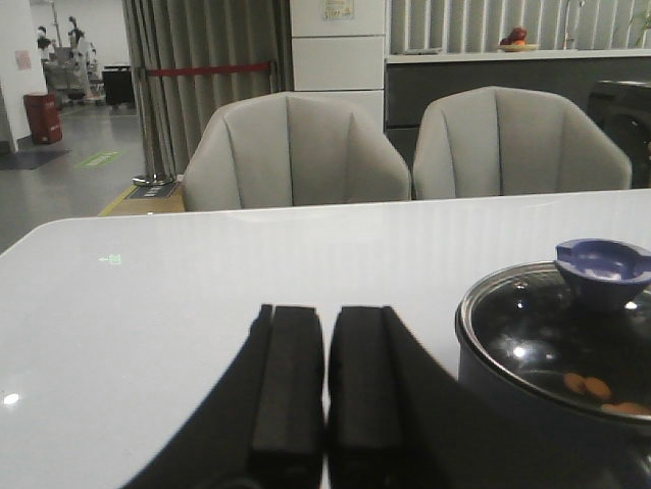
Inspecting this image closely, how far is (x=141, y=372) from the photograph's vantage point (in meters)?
0.448

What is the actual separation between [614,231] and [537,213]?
0.117 m

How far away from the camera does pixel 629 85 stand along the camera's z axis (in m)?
2.055

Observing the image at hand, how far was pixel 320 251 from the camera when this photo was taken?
2.286ft

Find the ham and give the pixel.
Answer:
[591, 387]

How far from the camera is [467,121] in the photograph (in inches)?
46.54

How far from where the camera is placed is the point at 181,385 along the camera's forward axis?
43.0 centimetres

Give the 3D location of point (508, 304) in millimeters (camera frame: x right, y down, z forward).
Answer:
(135, 44, 372)

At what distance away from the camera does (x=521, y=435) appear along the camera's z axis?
74 millimetres

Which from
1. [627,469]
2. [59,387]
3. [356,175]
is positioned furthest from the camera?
[356,175]

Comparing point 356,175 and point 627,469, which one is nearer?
point 627,469

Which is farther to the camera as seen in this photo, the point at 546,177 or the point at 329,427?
the point at 546,177

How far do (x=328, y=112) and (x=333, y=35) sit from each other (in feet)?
7.182

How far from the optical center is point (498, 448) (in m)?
0.070

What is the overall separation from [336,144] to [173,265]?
0.583 meters

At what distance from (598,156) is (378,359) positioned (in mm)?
1205

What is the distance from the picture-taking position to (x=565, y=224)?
2.556ft

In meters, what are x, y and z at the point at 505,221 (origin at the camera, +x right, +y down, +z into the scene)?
(0.287, -0.038, 0.800)
